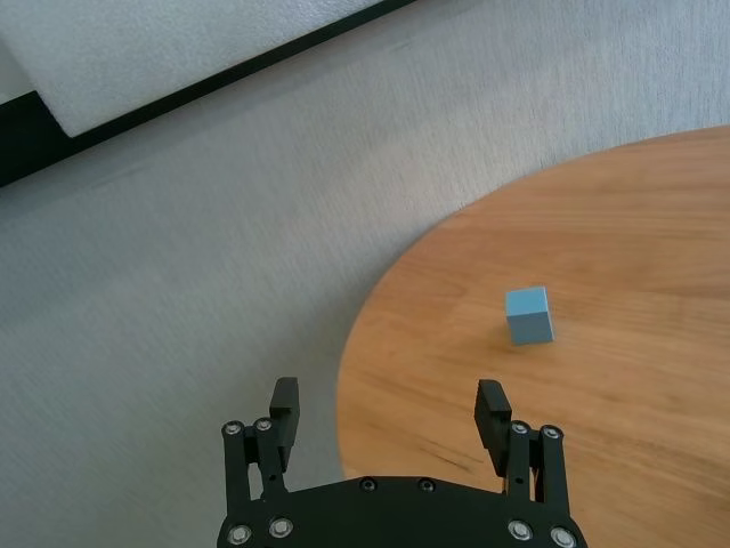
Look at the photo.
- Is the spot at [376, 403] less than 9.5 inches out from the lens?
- No
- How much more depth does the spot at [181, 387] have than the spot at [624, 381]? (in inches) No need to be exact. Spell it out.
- Ten inches
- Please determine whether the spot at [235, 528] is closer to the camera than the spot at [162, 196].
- Yes
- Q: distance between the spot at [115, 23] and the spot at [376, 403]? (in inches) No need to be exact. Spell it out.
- Fourteen inches
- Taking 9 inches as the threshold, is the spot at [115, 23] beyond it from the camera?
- Yes
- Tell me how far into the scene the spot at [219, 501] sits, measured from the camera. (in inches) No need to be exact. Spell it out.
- Twenty-four inches
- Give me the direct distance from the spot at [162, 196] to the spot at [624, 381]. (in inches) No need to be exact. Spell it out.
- Seventeen inches
